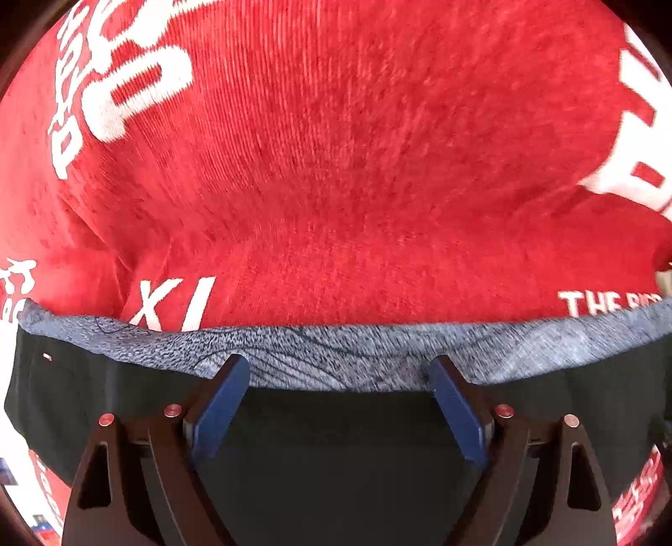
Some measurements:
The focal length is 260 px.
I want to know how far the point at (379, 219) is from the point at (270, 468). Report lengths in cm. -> 14.3 centimetres.
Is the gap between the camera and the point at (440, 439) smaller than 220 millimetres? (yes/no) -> Yes.
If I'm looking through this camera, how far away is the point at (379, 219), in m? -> 0.143 metres.
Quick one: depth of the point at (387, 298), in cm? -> 13.9 centimetres.
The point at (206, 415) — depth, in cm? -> 6.8 centimetres.
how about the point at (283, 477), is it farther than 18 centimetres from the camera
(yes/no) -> No.
